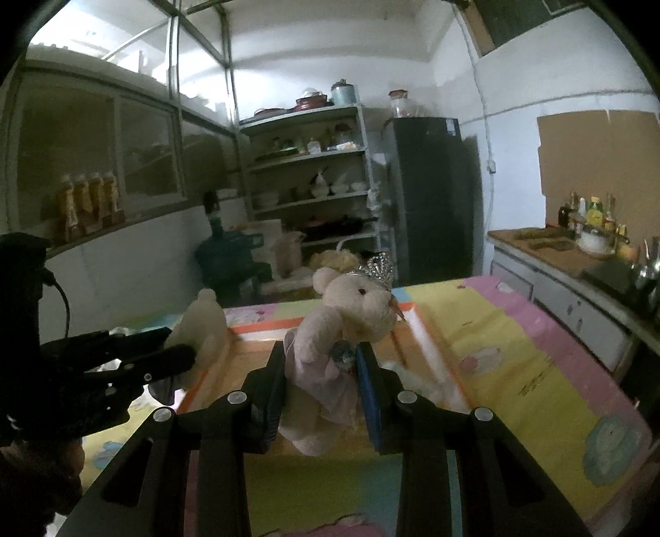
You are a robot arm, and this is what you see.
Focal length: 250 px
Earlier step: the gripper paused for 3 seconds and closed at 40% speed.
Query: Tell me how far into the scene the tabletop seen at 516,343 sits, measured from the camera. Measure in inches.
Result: 10.3 inches.
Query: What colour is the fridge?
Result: The fridge is dark grey.
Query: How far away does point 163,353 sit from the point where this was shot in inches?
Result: 5.3 inches.
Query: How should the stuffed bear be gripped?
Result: Gently around its body, avoiding the crown.
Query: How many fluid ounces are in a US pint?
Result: There are 16 US fluid ounces in a US pint.
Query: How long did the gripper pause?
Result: The gripper paused for 3 seconds.
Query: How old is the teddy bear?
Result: I can't tell the teddy bear's age from a photo.
